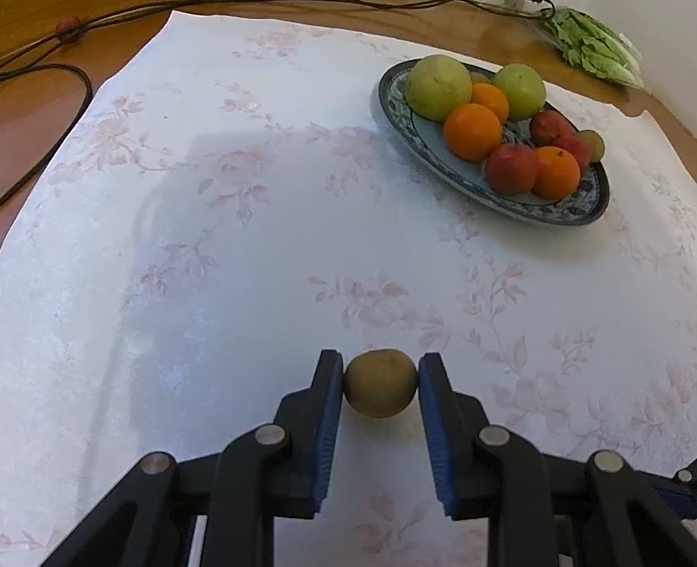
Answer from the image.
[request] How far does the surface at x=378, y=146 sit from the floral cloth at pixel x=219, y=226 (centimetres)? Use a full sentence.
[reply] The distance separating the floral cloth at pixel x=219, y=226 and the surface at x=378, y=146 is roughly 10.4 centimetres.
[request] Tell me the distance from the camera to the surface at x=451, y=244. (Unit: centimetres) Use a full sentence.
[reply] The surface at x=451, y=244 is at a depth of 18.3 centimetres.
[request] Estimate the distance from the camera to the small brown-green fruit at pixel x=380, y=382. (Unit: centimetres) Use a full sentence.
[reply] Relative to the camera, the small brown-green fruit at pixel x=380, y=382 sits at a depth of 11.3 centimetres.
[request] Let me know the depth of the floral cloth at pixel x=219, y=226. (Unit: centimetres) Use a full sentence.
[reply] Measured from the camera, the floral cloth at pixel x=219, y=226 is 16.4 centimetres away.
[request] For this image, determine the depth of the surface at x=359, y=492. (Unit: centimetres) Use a full sentence.
[reply] Relative to the camera, the surface at x=359, y=492 sits at a depth of 11.9 centimetres.
[request] What's the distance to the surface at x=683, y=417 from the camera position (centimetres)? Use a full sentence.
[reply] The camera sees the surface at x=683, y=417 at a depth of 15.2 centimetres.
